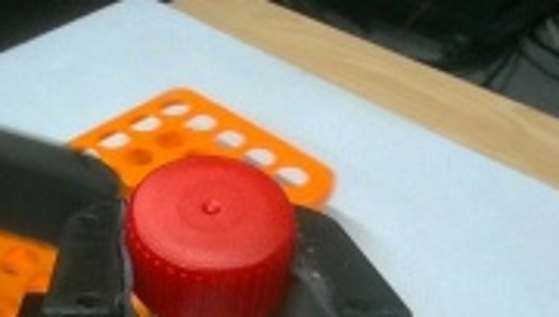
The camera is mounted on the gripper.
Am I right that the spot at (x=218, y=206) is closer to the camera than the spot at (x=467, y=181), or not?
Yes.

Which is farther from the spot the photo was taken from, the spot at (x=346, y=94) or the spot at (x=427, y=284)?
The spot at (x=346, y=94).

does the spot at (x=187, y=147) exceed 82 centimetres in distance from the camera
No.

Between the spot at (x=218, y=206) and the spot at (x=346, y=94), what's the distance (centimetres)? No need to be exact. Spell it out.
Forty-four centimetres.

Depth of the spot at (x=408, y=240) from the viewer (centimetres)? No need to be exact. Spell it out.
Thirty-nine centimetres.

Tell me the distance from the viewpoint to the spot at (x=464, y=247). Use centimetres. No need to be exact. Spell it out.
Thirty-nine centimetres.

